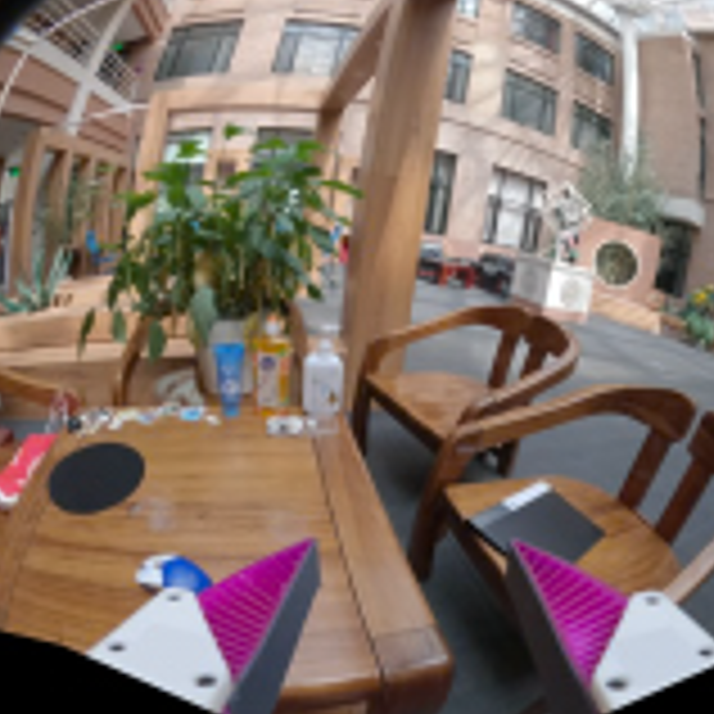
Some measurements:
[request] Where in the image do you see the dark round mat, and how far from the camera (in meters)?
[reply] (97, 476), 0.6 m
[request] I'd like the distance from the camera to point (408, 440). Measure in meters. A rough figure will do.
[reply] 2.1 m from the camera.
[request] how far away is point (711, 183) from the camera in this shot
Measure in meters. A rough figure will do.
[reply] I'd estimate 5.1 m.
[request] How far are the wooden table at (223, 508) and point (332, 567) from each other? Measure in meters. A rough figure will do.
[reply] About 0.2 m, straight-line.
